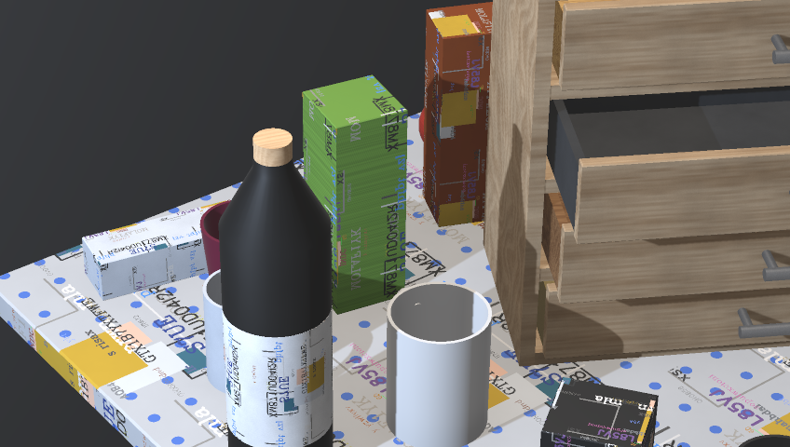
[request] what is distance of point (272,422) to the camera
[reply] 1.72 meters.
[request] Find the depth of the box seen at (360,186).
[reply] 1.89 meters.
[request] What depth does the camera see the mug seen at (438,373) at?
[reply] 1.75 meters.
